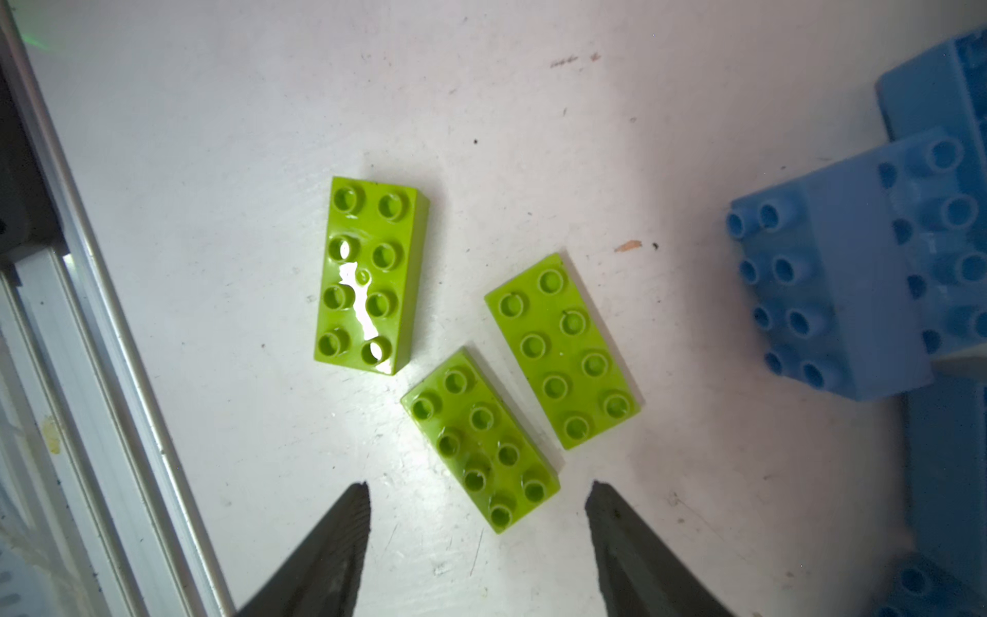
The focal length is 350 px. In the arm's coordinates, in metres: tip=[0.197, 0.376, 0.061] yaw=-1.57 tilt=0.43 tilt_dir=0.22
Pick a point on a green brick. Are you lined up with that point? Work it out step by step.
Green brick: at (457, 410)
Spot straight below the gripper: (480, 441)
Offset right in the image ≈ -0.009 m
Offset up in the image ≈ 0.011 m
Image right, in the arm's axes = (cos(yaw), sin(yaw)) = (cos(-1.57), sin(-1.57)) = (0.001, -1.000)
Image up, in the arm's axes = (-sin(yaw), cos(yaw)) = (1.000, 0.001)
Move = offset right × image right + offset up × image up = -0.009 × (0.001, -1.000) + 0.011 × (1.000, 0.001) = (0.011, 0.009) m
New position = tip + move = (0.197, 0.376) + (0.011, 0.009) = (0.208, 0.385) m
Length of the move = √(0.011² + 0.009²) = 0.014 m
Lined up (within 0.02 m)? 0.014 < 0.02, so yes
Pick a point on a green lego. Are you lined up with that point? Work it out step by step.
Green lego: at (540, 311)
Spot straight below the gripper: (480, 441)
Offset right in the image ≈ 0.022 m
Offset up in the image ≈ 0.047 m
Image right, in the arm's axes = (cos(yaw), sin(yaw)) = (cos(-1.57), sin(-1.57)) = (0.001, -1.000)
Image up, in the arm's axes = (-sin(yaw), cos(yaw)) = (1.000, 0.001)
Move = offset right × image right + offset up × image up = 0.022 × (0.001, -1.000) + 0.047 × (1.000, 0.001) = (0.047, -0.022) m
New position = tip + move = (0.197, 0.376) + (0.047, -0.022) = (0.244, 0.354) m
Length of the move = √(0.047² + (-0.022)²) = 0.052 m
Lined up (within 0.02 m)? 0.052 ≥ 0.02, so no
